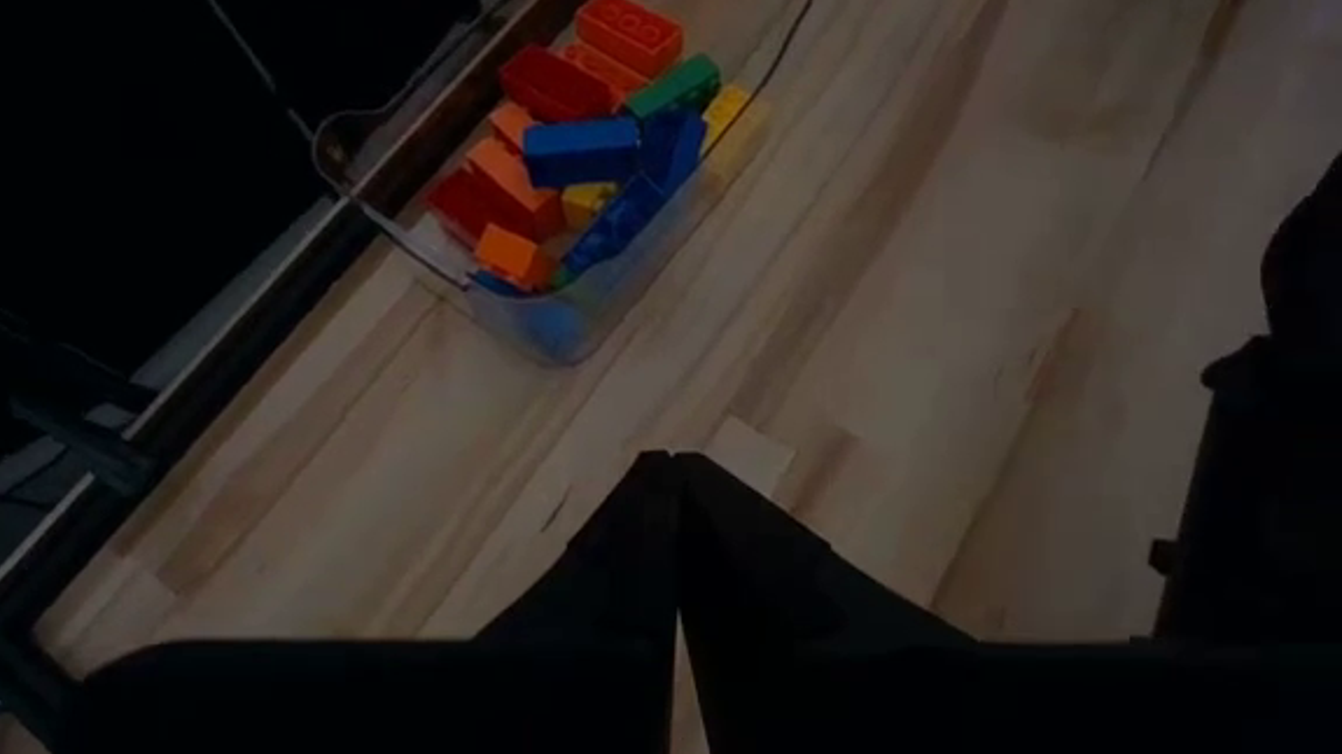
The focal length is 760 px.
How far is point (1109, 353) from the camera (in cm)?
43.1
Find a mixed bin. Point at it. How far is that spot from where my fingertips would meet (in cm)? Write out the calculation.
Where the fingertips would meet: pixel (682, 496), depth ≈ 11.0 cm
Mixed bin: pixel (586, 157), depth ≈ 43.7 cm
Forward = object depth - fingertip depth = 43.7 - 11.0 = 32.7 cm
Right of the fingertips ≈ -2.5 cm
Down from the fingertips ≈ -13.8 cm
Total distance = sqrt(forward^2 + right^2 + down^2) = sqrt(32.7^2 + (-2.5)^2 + (-13.8)^2) = 35.6 cm
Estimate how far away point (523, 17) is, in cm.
53.9
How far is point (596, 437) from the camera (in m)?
0.434
